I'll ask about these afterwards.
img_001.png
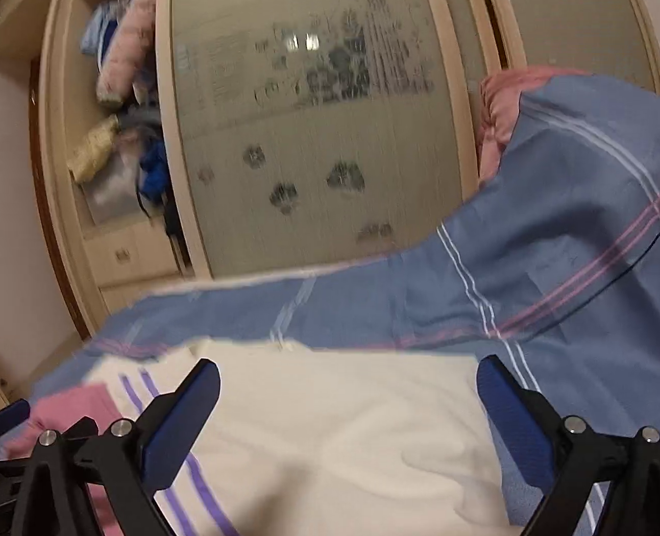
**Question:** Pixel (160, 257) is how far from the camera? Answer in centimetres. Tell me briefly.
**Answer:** The z-distance from the camera to pixel (160, 257) is 93.2 cm.

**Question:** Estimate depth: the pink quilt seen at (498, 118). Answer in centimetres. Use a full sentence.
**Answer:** The distance between the lens and the pink quilt seen at (498, 118) is 52.1 cm.

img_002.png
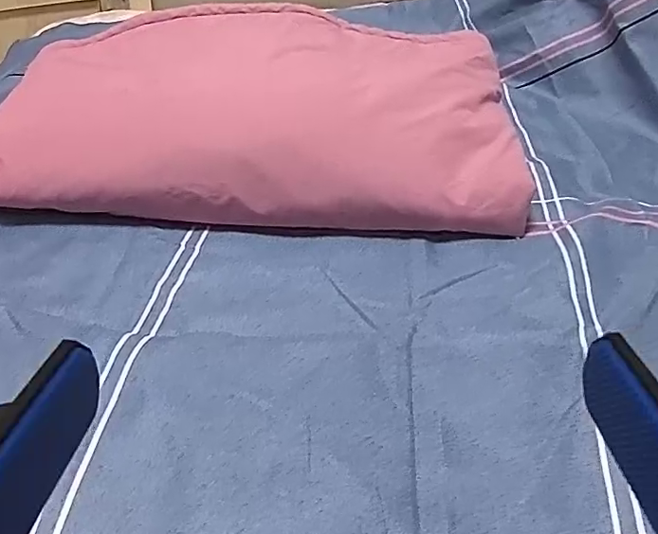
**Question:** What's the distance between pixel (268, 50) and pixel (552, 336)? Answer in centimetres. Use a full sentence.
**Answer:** A string stretched from pixel (268, 50) to pixel (552, 336) would measure 36.3 cm.

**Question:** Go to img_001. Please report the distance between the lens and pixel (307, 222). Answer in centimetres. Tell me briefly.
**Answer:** From the lens, pixel (307, 222) is about 82.4 cm away.

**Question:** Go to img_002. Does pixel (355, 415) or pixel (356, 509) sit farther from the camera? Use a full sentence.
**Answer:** Depth comparison of pixel (355, 415) and pixel (356, 509): the farther is pixel (355, 415).

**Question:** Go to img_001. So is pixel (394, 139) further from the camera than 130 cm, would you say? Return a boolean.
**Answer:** false

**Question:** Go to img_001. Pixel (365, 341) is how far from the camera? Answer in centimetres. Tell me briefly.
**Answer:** By my estimate, pixel (365, 341) is 41.7 cm from the camera.

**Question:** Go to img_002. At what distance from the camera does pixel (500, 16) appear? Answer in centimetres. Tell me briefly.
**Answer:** The z-distance from the camera to pixel (500, 16) is 78.0 cm.

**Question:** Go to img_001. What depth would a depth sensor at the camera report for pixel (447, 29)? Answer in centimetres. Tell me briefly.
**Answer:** Pixel (447, 29) lies at roughly 61.8 cm from the camera.

